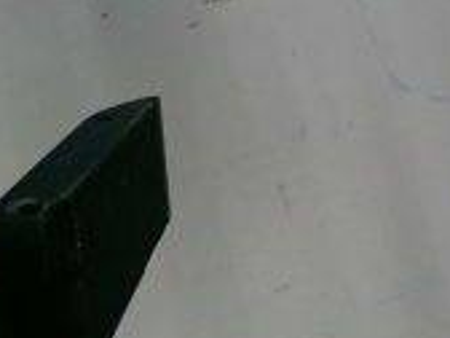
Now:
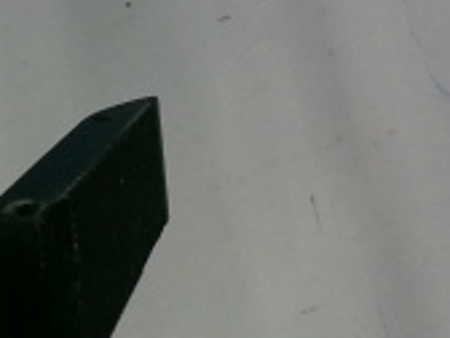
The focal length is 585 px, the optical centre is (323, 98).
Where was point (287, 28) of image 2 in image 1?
[252, 31]
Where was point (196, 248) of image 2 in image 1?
[177, 236]
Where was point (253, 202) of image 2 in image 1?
[226, 193]
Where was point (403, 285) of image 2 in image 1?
[367, 263]
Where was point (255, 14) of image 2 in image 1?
[222, 20]
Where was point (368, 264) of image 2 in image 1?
[334, 245]
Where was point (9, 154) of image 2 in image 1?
[1, 158]
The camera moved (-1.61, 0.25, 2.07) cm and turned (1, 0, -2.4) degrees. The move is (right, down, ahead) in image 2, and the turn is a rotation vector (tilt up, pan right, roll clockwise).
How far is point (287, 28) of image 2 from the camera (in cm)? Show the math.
In image 1: (252, 31)
Lens distortion: small
Corrected for the turn = (252, 31) rotated by (-1, 0, 2.4) degrees = (255, 38)
Parallax in x = 255 - 287 = -32 px
Pixels from centre = 255 - 323 = -68 px
Depth = (focal length * move right - pixels from centre * move ahead) / parallax = (585 * (-1.61) - (-68) * 2.07) / (-32) = (-941.85 - (-140.76)) / (-32) = -801.09 / (-32) = 25.0 cm
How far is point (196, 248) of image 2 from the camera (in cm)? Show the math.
In image 1: (177, 236)
Lens distortion: small
Corrected for the turn = (177, 236) rotated by (-1, 0, 2.4) degrees = (170, 241)
Parallax in x = 170 - 196 = -26 px
Pixels from centre = 170 - 323 = -153 px
Depth = (focal length * move right - pixels from centre * move ahead) / parallax = (585 * (-1.61) - (-153) * 2.07) / (-26) = (-941.85 - (-316.71)) / (-26) = -625.14 / (-26) = 24.0 cm
